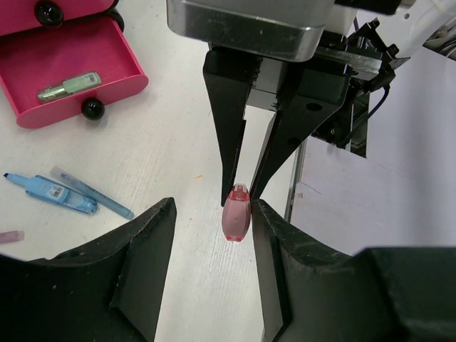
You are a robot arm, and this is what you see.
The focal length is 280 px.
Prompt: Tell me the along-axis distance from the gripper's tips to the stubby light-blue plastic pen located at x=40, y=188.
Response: The stubby light-blue plastic pen located at x=40, y=188 is 12.0 cm ahead.

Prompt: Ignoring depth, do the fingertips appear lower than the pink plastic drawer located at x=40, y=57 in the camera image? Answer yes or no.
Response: Yes.

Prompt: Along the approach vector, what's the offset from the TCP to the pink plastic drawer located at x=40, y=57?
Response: 29.7 cm from the fingertips.

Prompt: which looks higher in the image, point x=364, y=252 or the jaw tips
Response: In the image, the jaw tips appear higher than point x=364, y=252.

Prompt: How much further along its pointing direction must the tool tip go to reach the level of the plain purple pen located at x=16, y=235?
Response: The plain purple pen located at x=16, y=235: 6.6 cm.

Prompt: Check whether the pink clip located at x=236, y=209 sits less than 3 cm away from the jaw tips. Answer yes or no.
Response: Yes.

